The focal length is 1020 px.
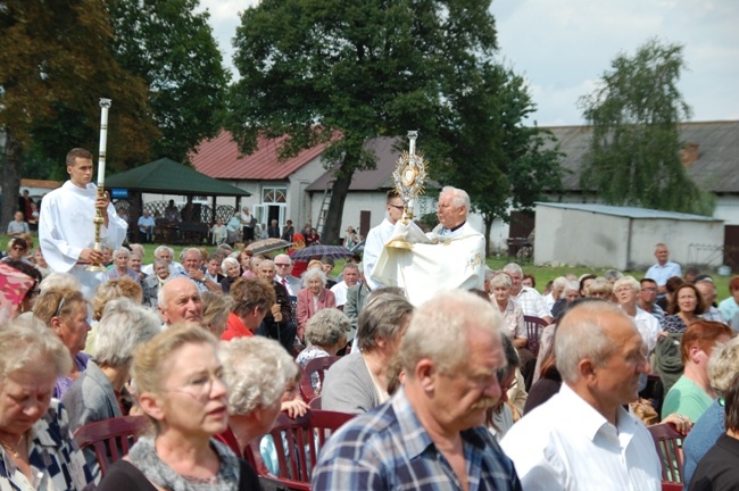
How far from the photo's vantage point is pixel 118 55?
44844 millimetres

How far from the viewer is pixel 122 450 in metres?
4.10

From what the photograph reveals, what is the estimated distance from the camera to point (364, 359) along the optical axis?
16.9ft

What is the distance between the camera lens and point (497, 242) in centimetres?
5278

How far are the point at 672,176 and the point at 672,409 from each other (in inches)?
1528

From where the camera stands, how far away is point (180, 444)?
3.16 m

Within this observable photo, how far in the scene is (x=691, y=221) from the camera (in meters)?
37.3

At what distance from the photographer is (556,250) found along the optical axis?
39.2 metres

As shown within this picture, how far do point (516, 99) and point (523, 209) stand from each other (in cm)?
528

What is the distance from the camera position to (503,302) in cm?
1030

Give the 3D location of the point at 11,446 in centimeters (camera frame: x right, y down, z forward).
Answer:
(-128, 72, 365)

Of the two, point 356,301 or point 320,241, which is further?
point 320,241

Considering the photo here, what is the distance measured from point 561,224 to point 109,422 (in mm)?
36022

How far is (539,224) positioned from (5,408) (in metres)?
37.5

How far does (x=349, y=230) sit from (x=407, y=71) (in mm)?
7422

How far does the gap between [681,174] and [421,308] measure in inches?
1654

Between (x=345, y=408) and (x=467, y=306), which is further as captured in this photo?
(x=345, y=408)

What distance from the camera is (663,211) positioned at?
132 feet

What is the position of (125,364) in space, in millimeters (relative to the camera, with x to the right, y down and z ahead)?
(-1149, 560, 4789)

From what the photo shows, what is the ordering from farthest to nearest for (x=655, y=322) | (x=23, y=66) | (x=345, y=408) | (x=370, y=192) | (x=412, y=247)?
(x=370, y=192), (x=23, y=66), (x=655, y=322), (x=412, y=247), (x=345, y=408)

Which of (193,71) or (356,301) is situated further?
(193,71)

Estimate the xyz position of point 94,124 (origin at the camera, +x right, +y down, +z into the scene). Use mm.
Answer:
(-9099, -4013, 33688)

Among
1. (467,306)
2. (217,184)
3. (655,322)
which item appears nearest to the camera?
(467,306)
